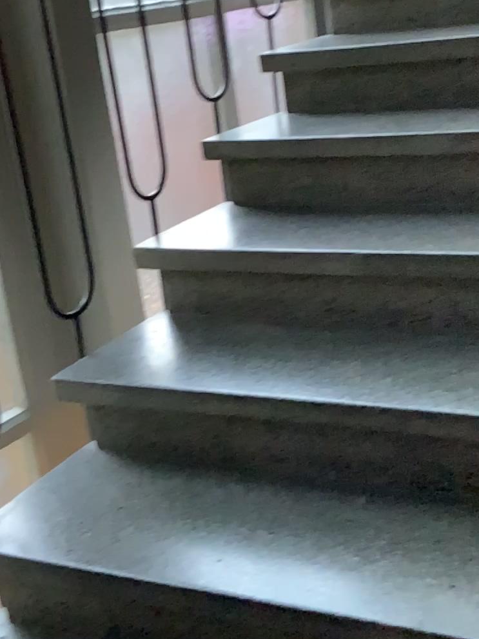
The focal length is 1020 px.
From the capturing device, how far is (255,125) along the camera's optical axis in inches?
98.9

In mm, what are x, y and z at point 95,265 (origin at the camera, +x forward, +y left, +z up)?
(2445, 341, 128)

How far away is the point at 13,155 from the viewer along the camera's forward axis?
7.75ft

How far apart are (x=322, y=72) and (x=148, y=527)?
1.25 metres

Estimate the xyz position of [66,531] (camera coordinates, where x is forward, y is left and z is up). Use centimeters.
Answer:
(169, 28, -34)

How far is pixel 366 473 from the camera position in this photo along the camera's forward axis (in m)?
1.68

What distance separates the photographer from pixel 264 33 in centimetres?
297

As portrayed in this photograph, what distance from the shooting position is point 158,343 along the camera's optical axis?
1989 millimetres

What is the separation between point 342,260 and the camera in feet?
6.19

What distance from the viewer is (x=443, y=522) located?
1545 mm

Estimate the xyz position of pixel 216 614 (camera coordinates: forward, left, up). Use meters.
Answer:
(1.51, 0.03, -0.42)

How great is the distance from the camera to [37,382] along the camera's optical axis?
2.45m

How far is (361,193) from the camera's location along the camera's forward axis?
86.5 inches
